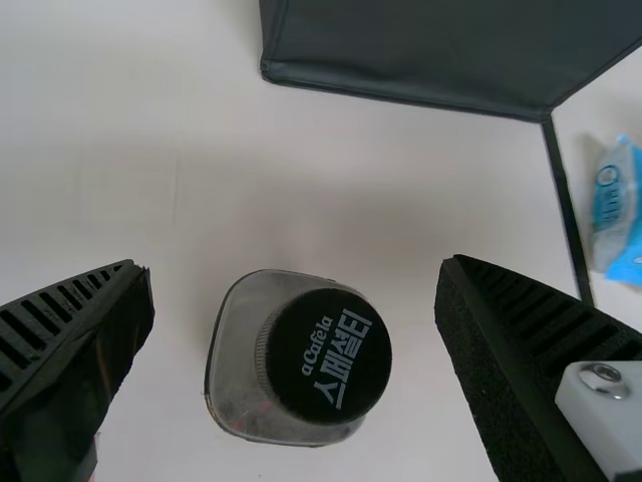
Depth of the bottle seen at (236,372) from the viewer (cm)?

13.9 cm.

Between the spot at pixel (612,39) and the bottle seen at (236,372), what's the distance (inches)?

14.7 in.

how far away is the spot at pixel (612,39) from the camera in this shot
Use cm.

30.9 cm.

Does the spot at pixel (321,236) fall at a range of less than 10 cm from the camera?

Nope.

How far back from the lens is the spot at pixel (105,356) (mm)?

87 mm.

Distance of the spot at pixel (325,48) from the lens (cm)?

30.9 cm.

